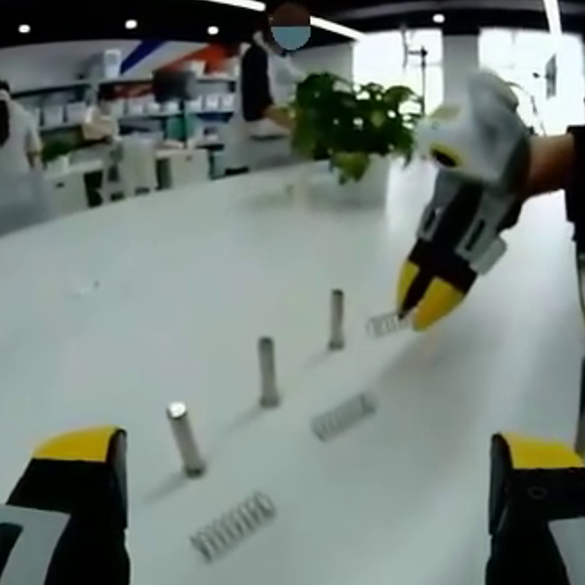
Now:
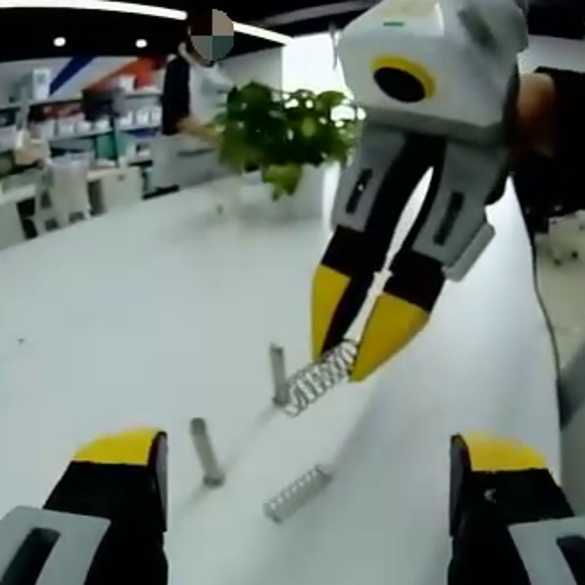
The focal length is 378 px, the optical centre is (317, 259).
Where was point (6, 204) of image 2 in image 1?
[72, 175]
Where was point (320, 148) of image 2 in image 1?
[387, 140]
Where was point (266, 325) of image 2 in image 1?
[328, 287]
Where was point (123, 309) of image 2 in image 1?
[195, 265]
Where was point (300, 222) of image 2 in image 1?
[365, 205]
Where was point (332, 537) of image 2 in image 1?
[368, 457]
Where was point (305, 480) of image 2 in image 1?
[351, 408]
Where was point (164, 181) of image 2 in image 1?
[235, 162]
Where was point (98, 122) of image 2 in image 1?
[168, 104]
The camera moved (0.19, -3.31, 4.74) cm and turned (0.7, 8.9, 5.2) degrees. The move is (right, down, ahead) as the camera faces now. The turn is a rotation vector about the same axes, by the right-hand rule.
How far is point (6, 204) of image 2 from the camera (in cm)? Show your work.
Match in image 1: (72, 175)
Lens distortion: too large to triangulate
Depth ≈ 194.6 cm
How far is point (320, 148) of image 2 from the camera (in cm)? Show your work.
Match in image 1: (387, 140)
Lens distortion: too large to triangulate
Depth ≈ 82.4 cm
